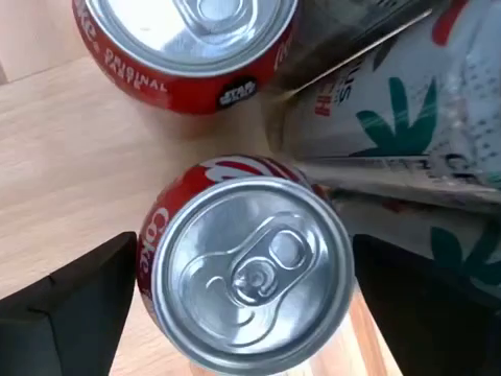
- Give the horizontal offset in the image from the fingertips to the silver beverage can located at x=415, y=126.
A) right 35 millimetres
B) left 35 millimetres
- A) right 35 millimetres
